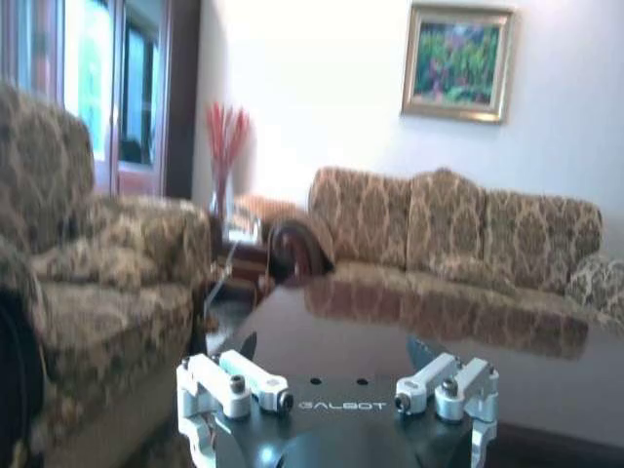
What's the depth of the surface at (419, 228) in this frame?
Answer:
Approximately 2.31 m
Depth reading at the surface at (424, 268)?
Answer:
Approximately 2.25 m
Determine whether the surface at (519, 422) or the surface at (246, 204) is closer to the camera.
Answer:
The surface at (519, 422)
